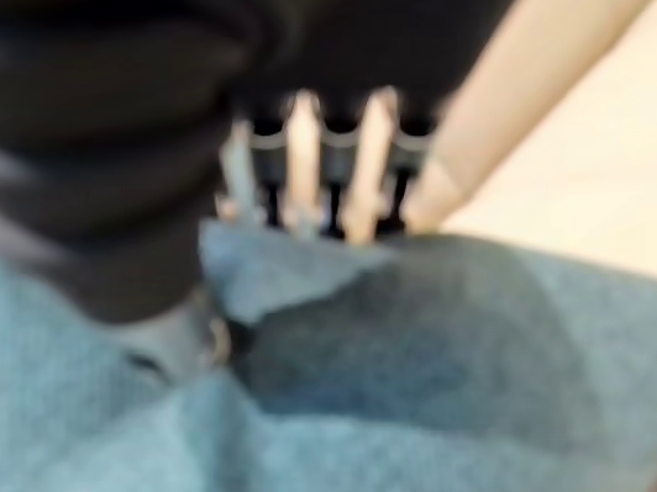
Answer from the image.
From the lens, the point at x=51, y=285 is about 60 millimeters away.
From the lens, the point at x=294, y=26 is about 54 millimeters away.
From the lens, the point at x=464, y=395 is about 88 millimeters away.
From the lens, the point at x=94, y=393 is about 78 millimeters away.
